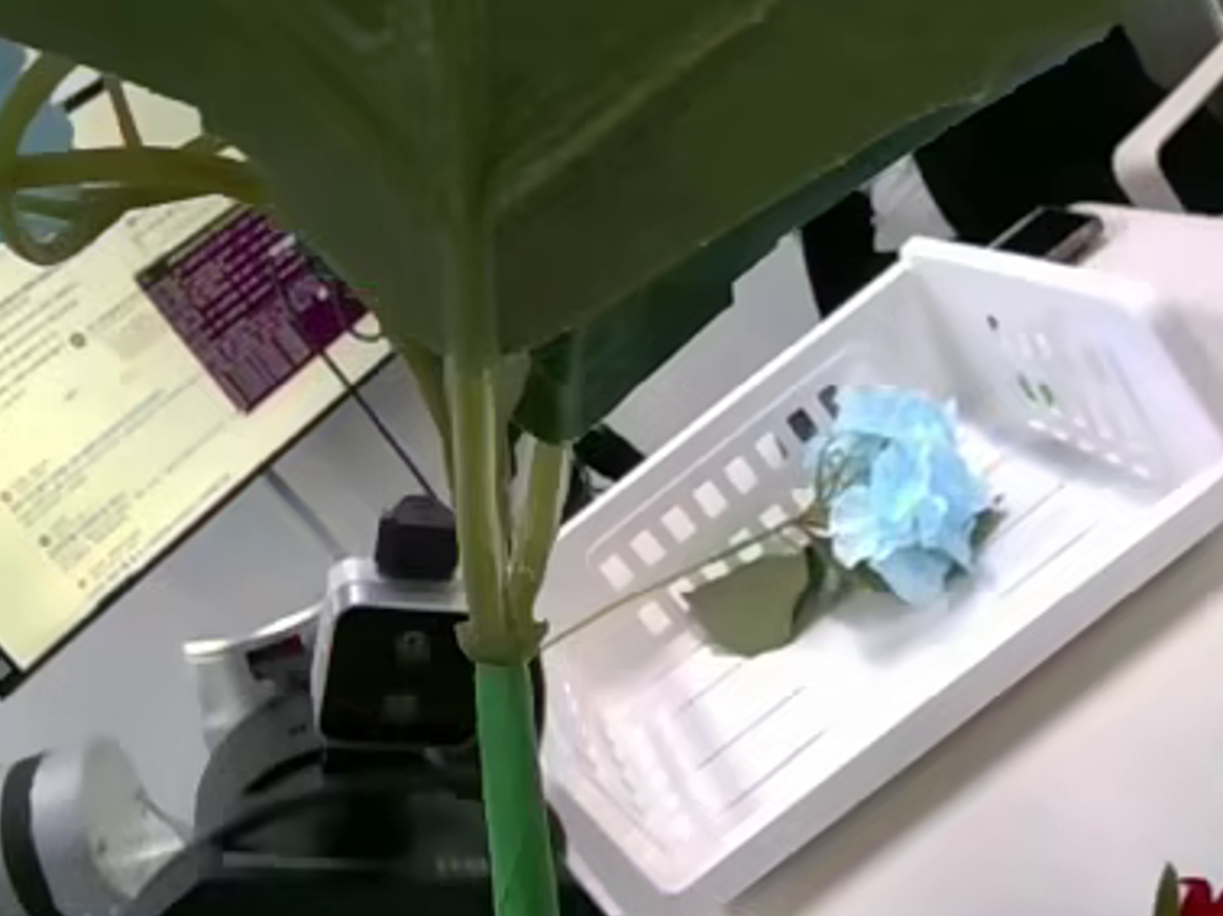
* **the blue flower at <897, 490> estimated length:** 11.9 cm
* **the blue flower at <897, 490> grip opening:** 8.5 cm
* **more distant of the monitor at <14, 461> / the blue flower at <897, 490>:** the monitor
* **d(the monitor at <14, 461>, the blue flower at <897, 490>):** 151.6 cm
